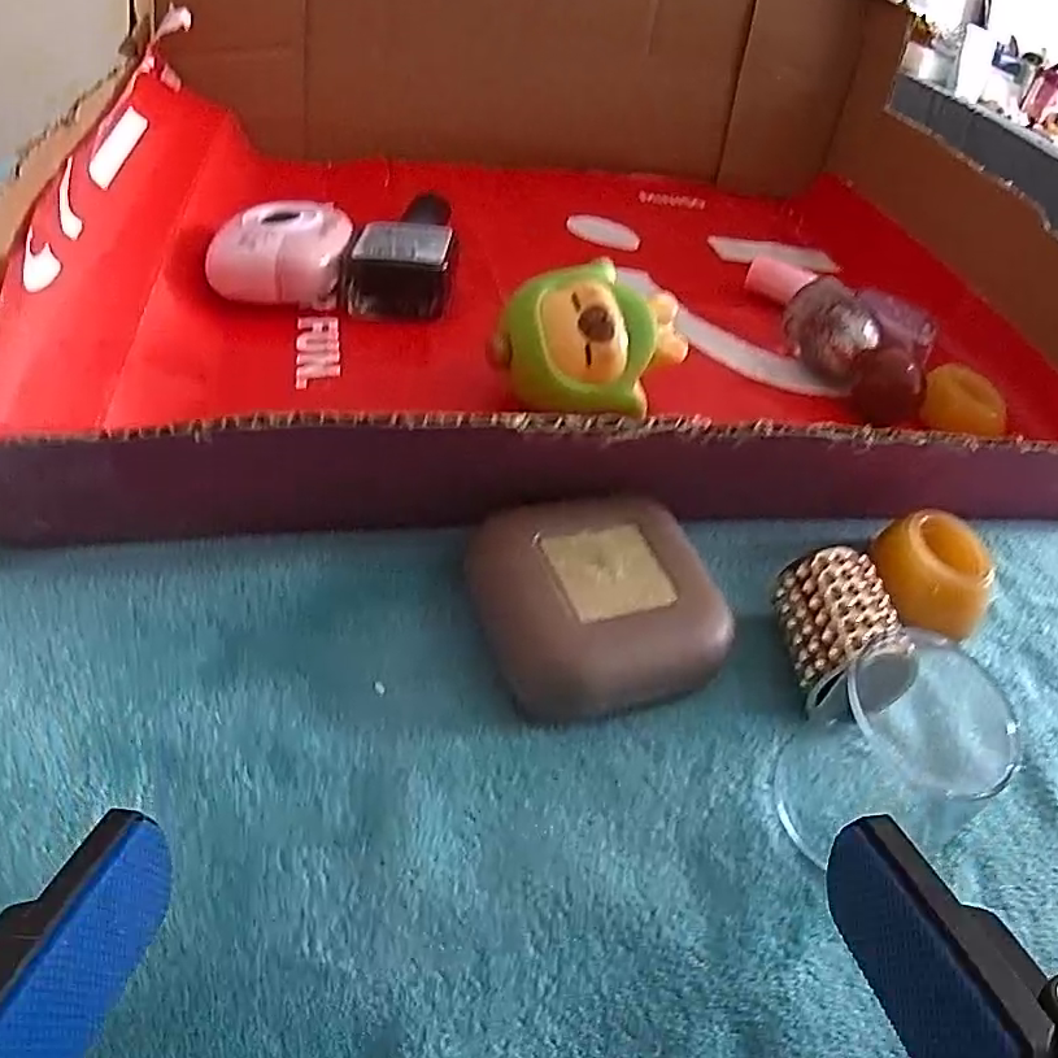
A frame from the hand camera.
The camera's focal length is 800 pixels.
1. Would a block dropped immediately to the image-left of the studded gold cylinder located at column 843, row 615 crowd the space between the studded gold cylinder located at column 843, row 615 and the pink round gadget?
yes
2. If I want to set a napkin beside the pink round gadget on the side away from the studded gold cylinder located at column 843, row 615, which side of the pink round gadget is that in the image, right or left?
left
